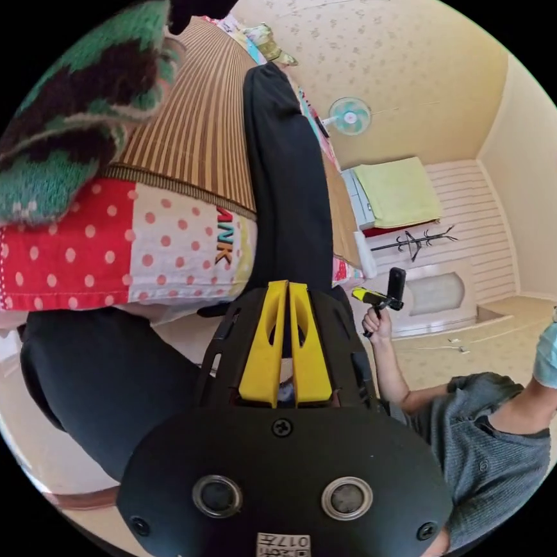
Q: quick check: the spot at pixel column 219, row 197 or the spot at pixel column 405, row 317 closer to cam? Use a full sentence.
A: Looking at the spot at pixel column 219, row 197 and the spot at pixel column 405, row 317, the camera sits closer to the spot at pixel column 219, row 197.
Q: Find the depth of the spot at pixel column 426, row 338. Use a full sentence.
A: From where the picture was taken, the spot at pixel column 426, row 338 is about 123 centimetres away.
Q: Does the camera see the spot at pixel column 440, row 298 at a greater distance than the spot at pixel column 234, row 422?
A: yes
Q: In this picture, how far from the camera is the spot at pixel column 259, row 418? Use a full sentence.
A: Seen from the camera, the spot at pixel column 259, row 418 lies at a depth of 5 centimetres.
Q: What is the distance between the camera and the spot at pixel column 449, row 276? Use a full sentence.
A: The distance from the camera to the spot at pixel column 449, row 276 is 169 centimetres.
